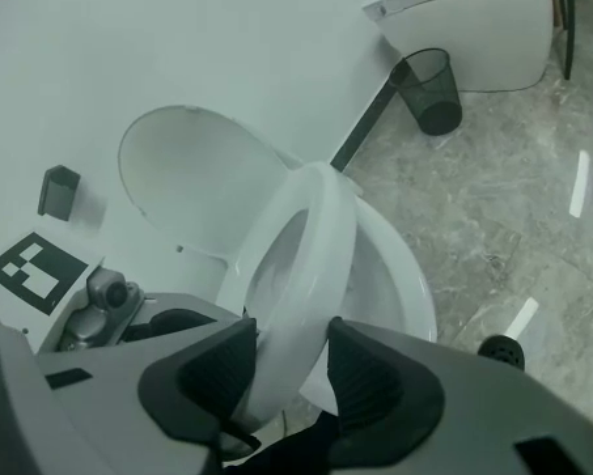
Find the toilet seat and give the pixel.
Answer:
(310, 241)

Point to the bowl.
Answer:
(402, 280)

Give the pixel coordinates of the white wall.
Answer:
(135, 5)

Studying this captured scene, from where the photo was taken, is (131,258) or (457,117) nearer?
(457,117)

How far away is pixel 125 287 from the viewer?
11.4 cm

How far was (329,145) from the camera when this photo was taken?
85.7 cm

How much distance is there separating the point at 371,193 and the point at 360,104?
1.515 feet

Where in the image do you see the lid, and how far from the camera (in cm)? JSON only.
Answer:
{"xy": [193, 181], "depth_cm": 43.7}

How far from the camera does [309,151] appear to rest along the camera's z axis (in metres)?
0.83

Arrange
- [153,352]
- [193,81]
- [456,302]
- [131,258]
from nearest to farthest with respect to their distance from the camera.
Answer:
[153,352]
[456,302]
[193,81]
[131,258]

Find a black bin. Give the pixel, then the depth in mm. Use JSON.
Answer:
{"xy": [435, 89], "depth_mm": 457}

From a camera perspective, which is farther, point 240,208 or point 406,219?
point 406,219

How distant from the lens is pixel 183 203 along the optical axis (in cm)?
45.2

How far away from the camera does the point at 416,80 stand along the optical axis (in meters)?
0.60

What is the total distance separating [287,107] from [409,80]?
52.9cm

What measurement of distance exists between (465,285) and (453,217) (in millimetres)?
210

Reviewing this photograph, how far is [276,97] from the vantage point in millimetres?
660

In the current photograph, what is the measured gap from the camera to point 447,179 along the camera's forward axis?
563 millimetres

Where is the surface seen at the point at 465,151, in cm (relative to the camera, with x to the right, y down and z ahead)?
(59.6, -29.1, 53.0)

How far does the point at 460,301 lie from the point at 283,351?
0.58 metres

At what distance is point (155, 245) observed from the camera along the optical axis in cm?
72.4

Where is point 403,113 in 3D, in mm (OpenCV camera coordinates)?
(526, -593, 780)
